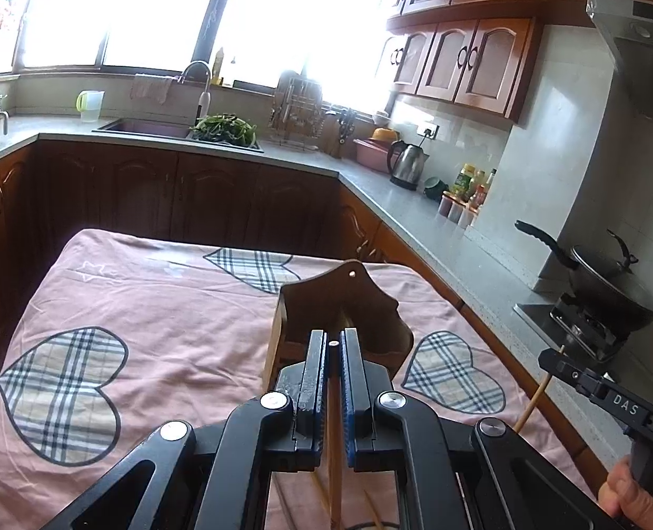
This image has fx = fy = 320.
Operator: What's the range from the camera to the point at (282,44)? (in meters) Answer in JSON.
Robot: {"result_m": 1.67}
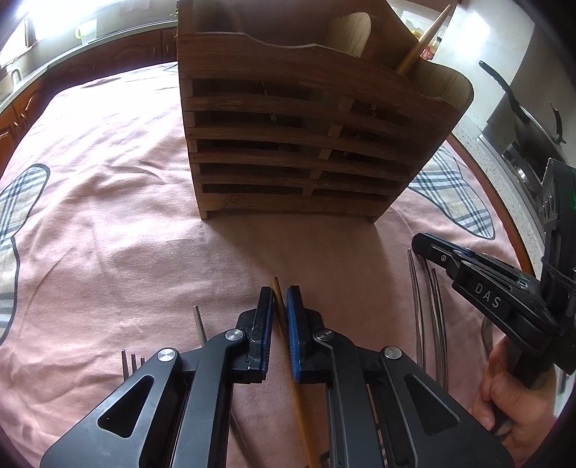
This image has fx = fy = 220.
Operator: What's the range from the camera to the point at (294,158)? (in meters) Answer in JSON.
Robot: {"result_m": 0.11}
